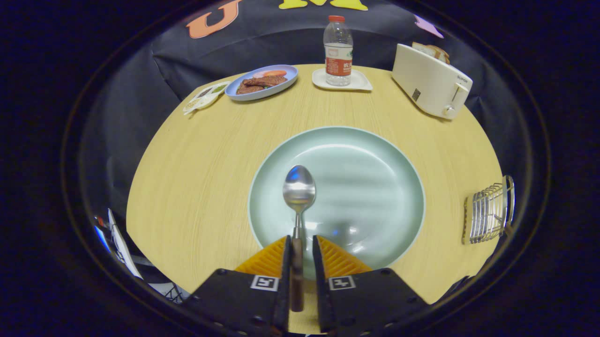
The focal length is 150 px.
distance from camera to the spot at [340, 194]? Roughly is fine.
7 in
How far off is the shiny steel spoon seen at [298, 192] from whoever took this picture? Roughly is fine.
7 in
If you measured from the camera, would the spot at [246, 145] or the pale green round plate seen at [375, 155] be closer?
The pale green round plate seen at [375, 155]
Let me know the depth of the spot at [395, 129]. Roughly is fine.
9 in
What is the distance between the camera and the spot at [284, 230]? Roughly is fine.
6 in
